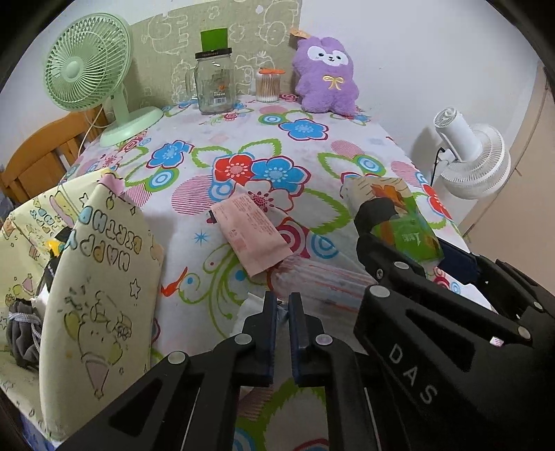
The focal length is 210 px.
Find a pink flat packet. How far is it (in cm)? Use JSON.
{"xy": [249, 232], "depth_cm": 17.5}
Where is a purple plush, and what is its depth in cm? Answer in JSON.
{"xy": [326, 76], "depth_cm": 32.0}
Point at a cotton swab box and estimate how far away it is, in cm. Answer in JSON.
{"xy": [267, 85], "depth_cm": 36.9}
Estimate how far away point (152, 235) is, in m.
0.15
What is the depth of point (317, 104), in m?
0.35
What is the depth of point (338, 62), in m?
0.31
